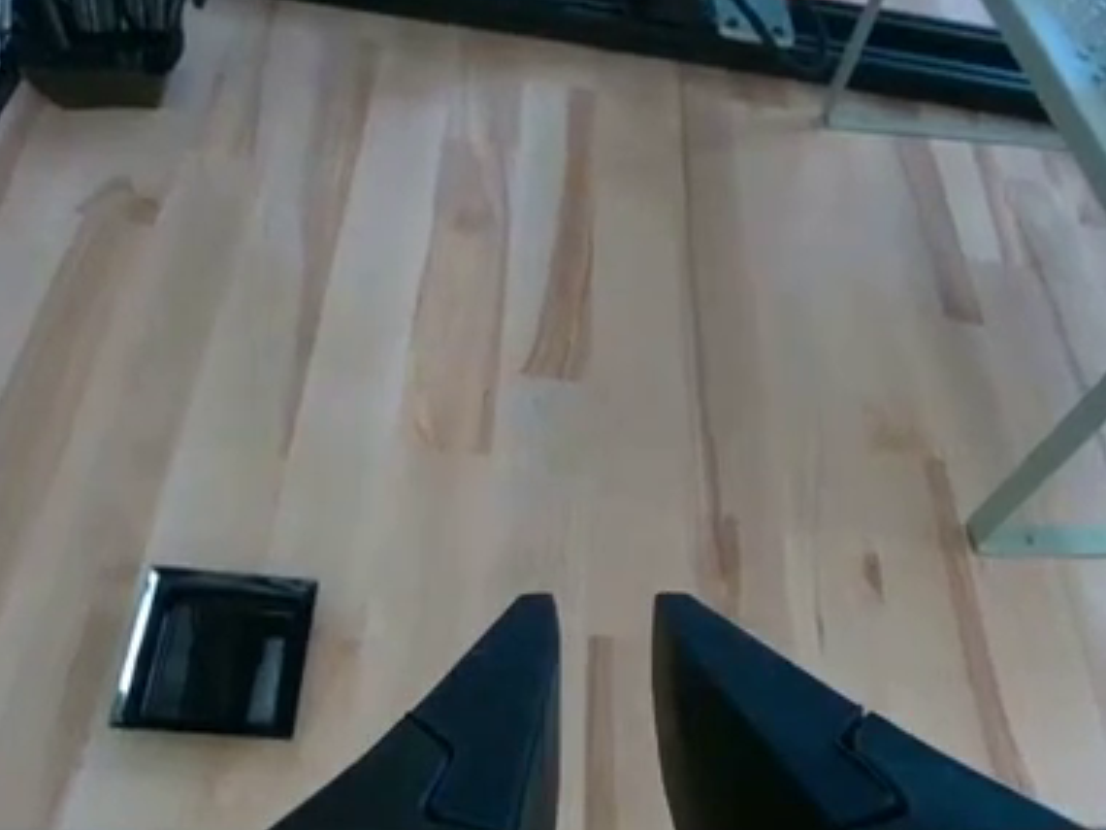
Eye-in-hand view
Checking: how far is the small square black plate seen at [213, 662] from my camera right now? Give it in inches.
roughly 13.4 inches
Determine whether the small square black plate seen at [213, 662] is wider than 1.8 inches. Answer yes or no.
yes
